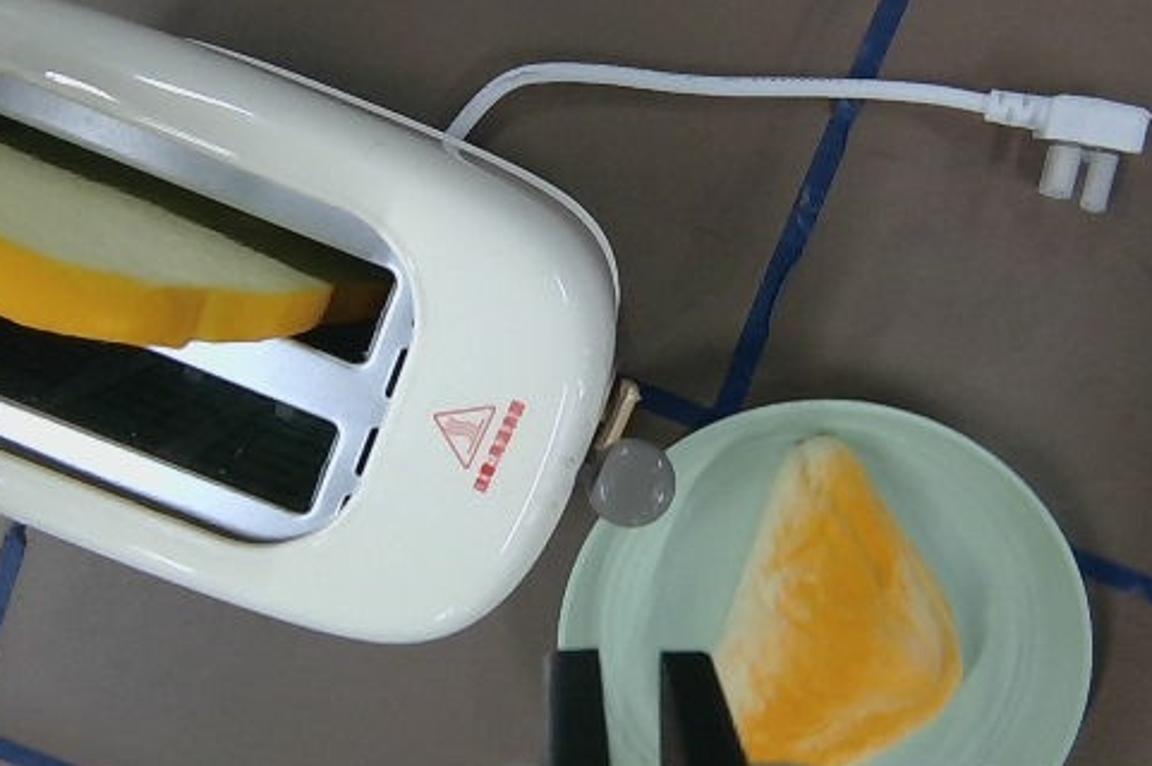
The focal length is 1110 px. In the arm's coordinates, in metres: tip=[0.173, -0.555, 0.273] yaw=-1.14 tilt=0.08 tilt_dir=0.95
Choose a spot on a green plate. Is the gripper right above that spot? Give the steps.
Green plate: at (650, 587)
Spot straight below the gripper: (612, 509)
Gap right in the picture ≈ 0.015 m
Gap up in the picture ≈ -0.060 m
Picture right, in the arm's axes = (cos(yaw), sin(yaw)) = (cos(-1.14), sin(-1.14)) = (0.418, -0.909)
Picture up, in the arm's axes = (-sin(yaw), cos(yaw)) = (0.909, 0.418)
Move = gap right × picture right + gap up × picture up = 0.015 × (0.418, -0.909) + (-0.060) × (0.909, 0.418) = (-0.048, -0.039) m
Target = tip + move = (0.173, -0.555) + (-0.048, -0.039) = (0.125, -0.594) m
Length of the move = √((-0.048)² + (-0.039)²) = 0.062 m
Lined up (within 0.02 m)? 0.062 ≥ 0.02, so no
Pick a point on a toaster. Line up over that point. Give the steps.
Toaster: at (362, 479)
Spot straight below the gripper: (612, 509)
Gap right in the picture ≈ -0.062 m
Gap up in the picture ≈ 0.013 m
Picture right, in the arm's axes = (cos(yaw), sin(yaw)) = (cos(-1.14), sin(-1.14)) = (0.418, -0.909)
Picture up, in the arm's axes = (-sin(yaw), cos(yaw)) = (0.909, 0.418)
Move = gap right × picture right + gap up × picture up = -0.062 × (0.418, -0.909) + 0.013 × (0.909, 0.418) = (-0.014, 0.062) m
Target = tip + move = (0.173, -0.555) + (-0.014, 0.062) = (0.159, -0.493) m
Length of the move = √((-0.014)² + 0.062²) = 0.064 m
Lined up already (within 0.02 m)? 0.064 ≥ 0.02, so no
